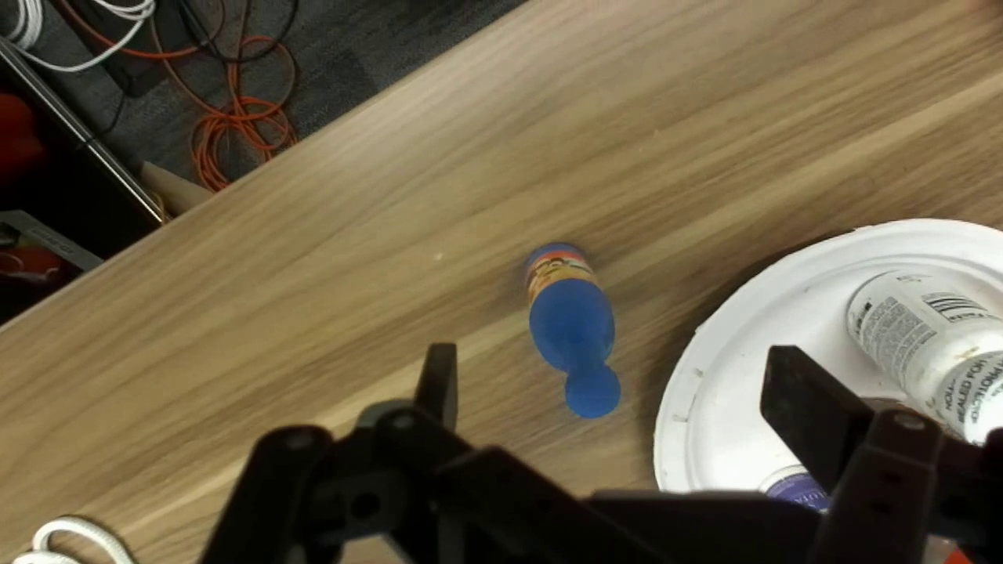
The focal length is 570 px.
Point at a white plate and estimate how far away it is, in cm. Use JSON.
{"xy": [729, 408], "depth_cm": 30.4}
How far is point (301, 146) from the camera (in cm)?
25.6
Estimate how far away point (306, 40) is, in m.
1.23
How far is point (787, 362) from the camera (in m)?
0.15
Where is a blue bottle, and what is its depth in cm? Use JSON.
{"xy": [571, 321], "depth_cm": 20.2}
